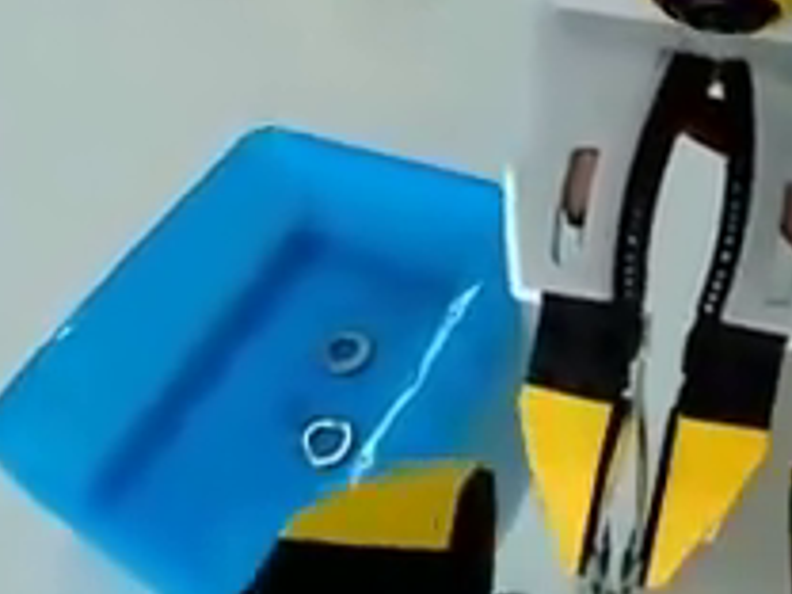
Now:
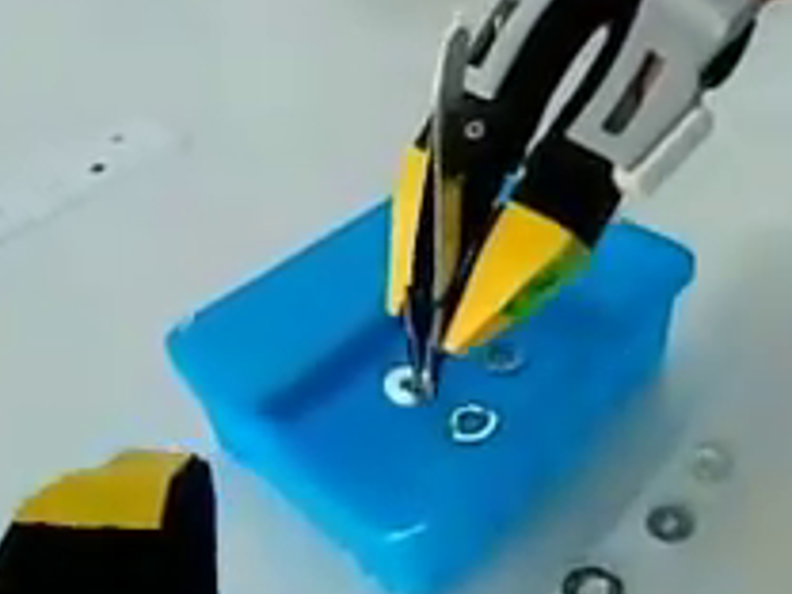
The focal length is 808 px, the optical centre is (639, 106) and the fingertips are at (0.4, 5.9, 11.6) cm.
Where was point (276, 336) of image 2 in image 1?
[97, 391]
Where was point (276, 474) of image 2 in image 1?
[114, 550]
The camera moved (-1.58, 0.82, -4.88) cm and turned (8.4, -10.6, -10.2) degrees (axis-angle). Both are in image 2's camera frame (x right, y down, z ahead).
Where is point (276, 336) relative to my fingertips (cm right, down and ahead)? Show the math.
Same point in image 1: (97, 391)
Lens distortion: too large to triangulate
Depth by eye ~ 27.4 cm
Right of the camera ~ -13.7 cm
Down from the camera ~ 8.7 cm
Offset = (right, down, depth) - fingertips = (-13.7, 8.7, 27.4) - (0.4, 5.9, 11.6) = (-14.1, 2.8, 15.8) cm
Would closing now pinch that exact spot? no
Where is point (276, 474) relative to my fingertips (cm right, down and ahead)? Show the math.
Same point in image 1: (114, 550)
Lens distortion: too large to triangulate
Depth by eye ~ 21.4 cm
Right of the camera ~ -11.3 cm
Down from the camera ~ 11.4 cm
Offset = (right, down, depth) - fingertips = (-11.3, 11.4, 21.4) - (0.4, 5.9, 11.6) = (-11.7, 5.5, 9.8) cm
Would closing now pinch that exact spot? no
